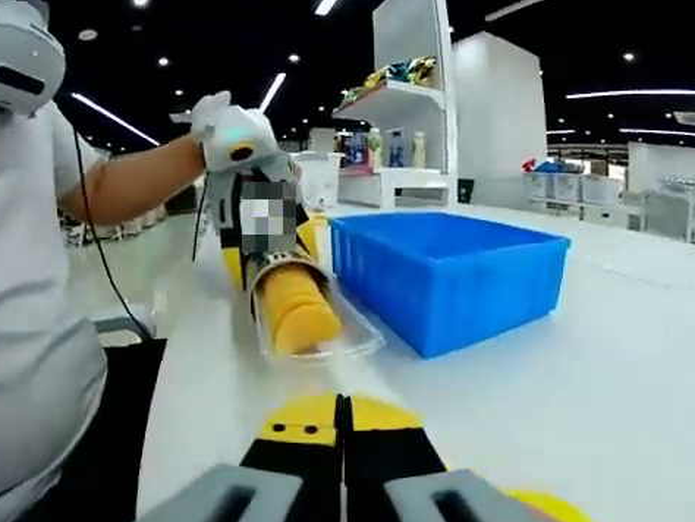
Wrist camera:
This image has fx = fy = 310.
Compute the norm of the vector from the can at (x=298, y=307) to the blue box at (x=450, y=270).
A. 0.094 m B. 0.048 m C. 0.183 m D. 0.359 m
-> A.
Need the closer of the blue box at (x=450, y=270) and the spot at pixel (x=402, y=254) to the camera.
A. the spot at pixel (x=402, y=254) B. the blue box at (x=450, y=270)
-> B.
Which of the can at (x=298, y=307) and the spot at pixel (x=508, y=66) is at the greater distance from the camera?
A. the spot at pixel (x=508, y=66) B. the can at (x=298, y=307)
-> A.
